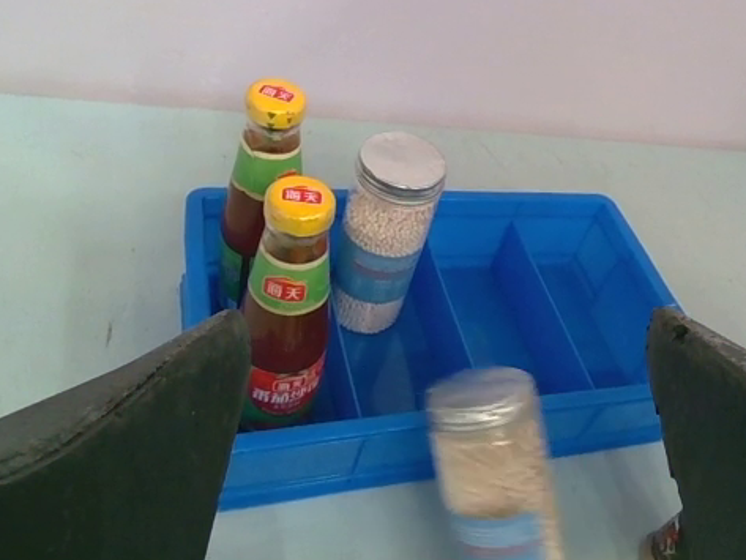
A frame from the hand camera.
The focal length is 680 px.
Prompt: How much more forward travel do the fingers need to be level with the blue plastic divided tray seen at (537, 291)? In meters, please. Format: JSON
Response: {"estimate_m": 0.23}

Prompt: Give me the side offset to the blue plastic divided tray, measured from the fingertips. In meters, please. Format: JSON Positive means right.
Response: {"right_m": 0.07}

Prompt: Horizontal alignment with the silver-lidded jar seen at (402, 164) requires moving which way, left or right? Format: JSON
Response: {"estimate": "left"}

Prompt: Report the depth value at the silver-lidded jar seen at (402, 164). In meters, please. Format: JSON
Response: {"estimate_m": 0.43}

